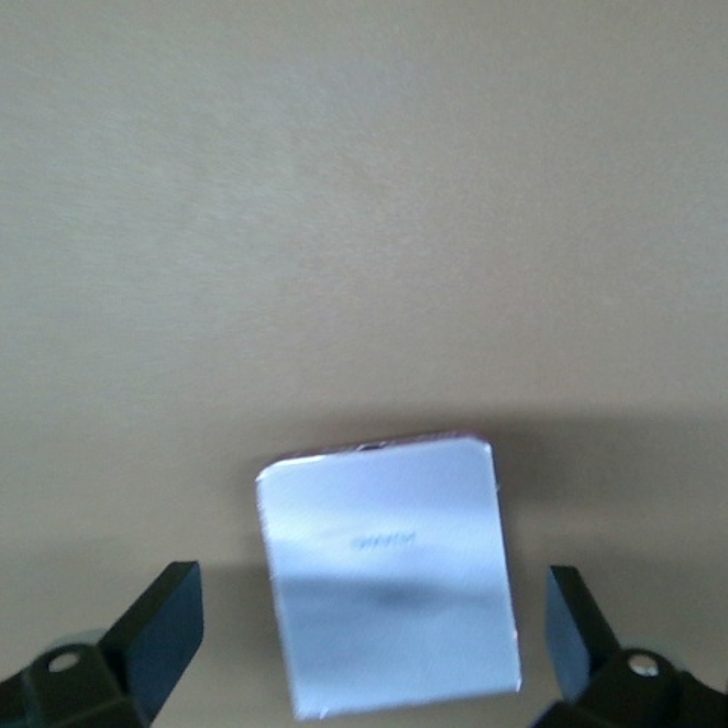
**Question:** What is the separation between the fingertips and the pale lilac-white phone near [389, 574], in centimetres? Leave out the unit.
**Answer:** 1.6

